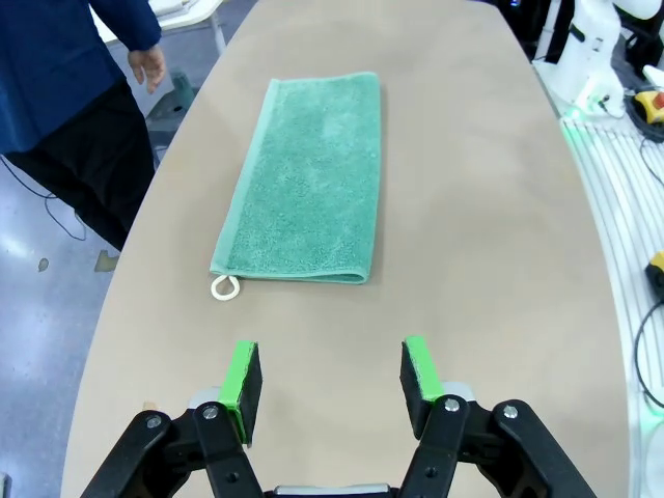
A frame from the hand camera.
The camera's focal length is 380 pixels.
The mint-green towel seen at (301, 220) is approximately 17.6 cm in width.
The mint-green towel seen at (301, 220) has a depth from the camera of 42.2 cm.
